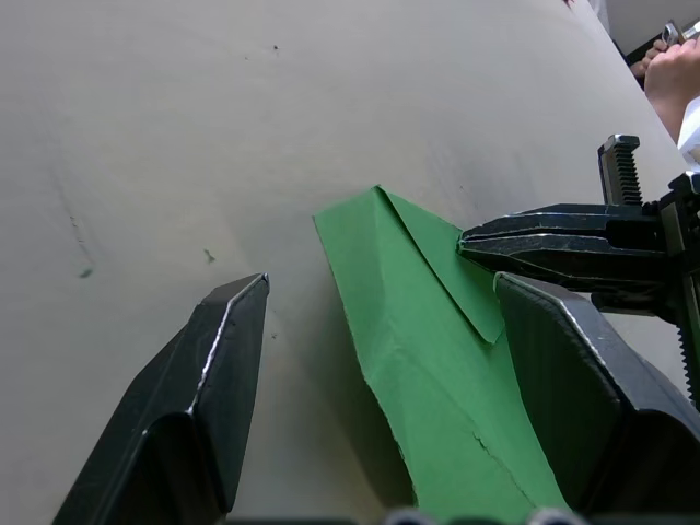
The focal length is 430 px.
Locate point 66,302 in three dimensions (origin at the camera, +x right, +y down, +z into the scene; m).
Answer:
(-0.059, 0.009, 0.089)

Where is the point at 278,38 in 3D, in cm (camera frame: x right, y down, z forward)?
(-2.7, -8.4, 16.1)

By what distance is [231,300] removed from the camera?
78 mm

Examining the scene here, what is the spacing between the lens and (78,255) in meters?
0.094

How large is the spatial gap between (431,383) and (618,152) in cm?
15.8

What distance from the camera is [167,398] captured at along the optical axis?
0.060 meters

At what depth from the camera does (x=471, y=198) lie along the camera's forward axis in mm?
197

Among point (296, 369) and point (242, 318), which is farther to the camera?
point (296, 369)

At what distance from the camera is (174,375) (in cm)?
6.4

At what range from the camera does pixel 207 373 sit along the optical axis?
0.064 m

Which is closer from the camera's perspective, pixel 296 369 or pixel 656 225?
pixel 296 369

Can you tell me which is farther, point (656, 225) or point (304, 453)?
point (656, 225)

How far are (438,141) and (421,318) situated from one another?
10.2cm

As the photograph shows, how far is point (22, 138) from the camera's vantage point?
0.097 metres

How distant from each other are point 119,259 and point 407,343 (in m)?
0.075

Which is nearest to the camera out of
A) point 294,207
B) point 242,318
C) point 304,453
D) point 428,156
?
point 242,318

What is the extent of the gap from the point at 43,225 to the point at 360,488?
94 mm

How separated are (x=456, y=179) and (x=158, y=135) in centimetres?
12.8

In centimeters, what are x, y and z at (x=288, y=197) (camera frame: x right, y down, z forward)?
(-1.9, -2.0, 13.5)

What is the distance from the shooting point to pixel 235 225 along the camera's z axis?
0.119 m

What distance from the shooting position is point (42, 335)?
8.5 cm

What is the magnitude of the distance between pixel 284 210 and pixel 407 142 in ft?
0.254

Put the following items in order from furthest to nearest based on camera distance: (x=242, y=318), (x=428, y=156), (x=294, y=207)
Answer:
(x=428, y=156) → (x=294, y=207) → (x=242, y=318)
